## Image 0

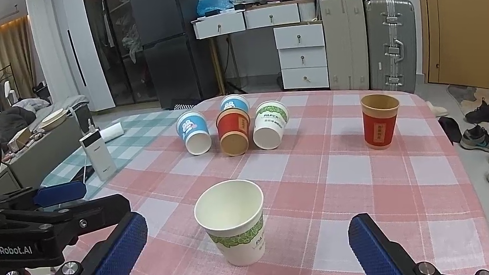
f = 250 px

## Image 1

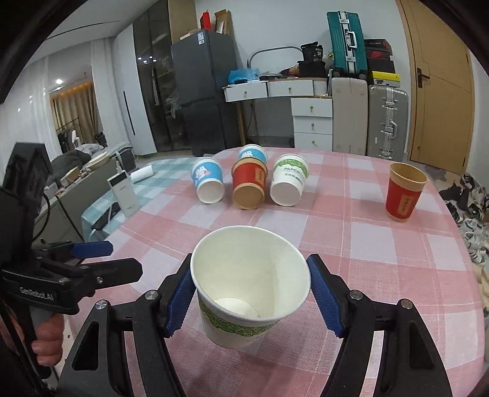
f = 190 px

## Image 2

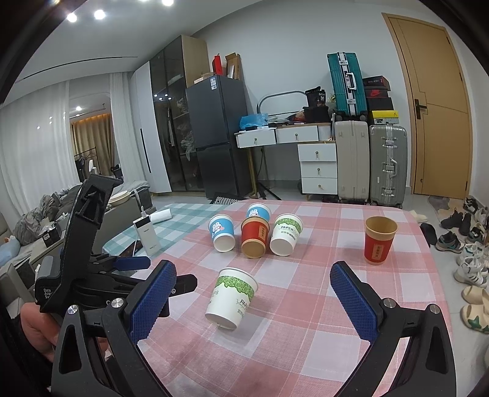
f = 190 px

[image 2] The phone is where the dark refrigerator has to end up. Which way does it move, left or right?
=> left
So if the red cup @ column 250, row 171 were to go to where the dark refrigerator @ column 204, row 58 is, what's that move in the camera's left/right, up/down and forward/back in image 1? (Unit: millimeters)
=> 472 mm left, 1441 mm up, 1014 mm forward
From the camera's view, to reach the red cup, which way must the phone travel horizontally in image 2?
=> right
